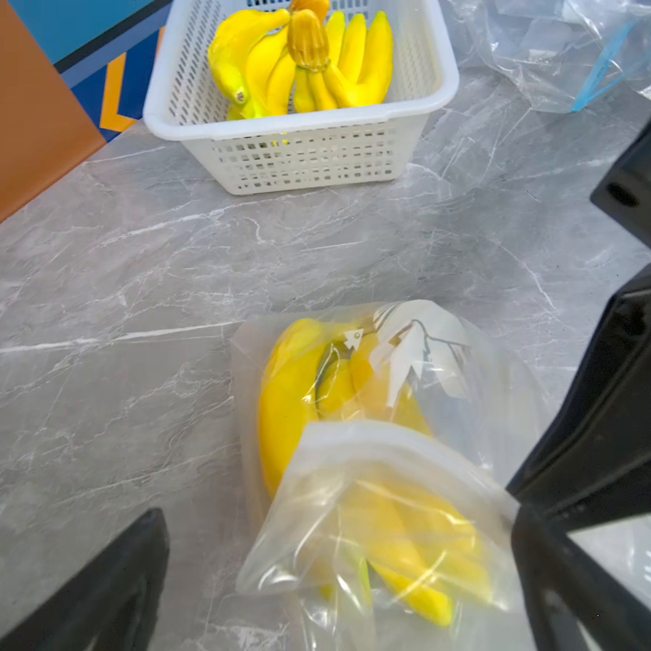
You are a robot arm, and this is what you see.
[request] How far sideways must you move the gripper to be aligned with the banana at [355, 91]?
[reply] 1.3 cm right
[request] What advance is still needed to bring the fingertips level with the banana at [355, 91]?
[reply] around 37.0 cm
[request] How far should the fingers shift up or down, in the wrist frame, to be in line with the banana at [355, 91]?
[reply] 11.4 cm up
